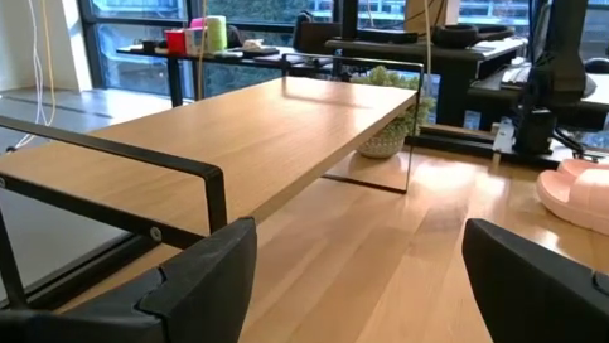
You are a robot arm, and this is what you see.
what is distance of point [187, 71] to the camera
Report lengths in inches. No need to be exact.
Around 122 in.
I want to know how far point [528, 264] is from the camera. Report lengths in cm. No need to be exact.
Around 8 cm.
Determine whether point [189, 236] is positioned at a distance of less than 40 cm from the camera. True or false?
True.
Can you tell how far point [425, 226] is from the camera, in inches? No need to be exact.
Around 20 in.
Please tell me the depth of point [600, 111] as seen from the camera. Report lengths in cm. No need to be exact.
Around 91 cm.
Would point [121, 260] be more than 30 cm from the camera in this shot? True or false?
True.
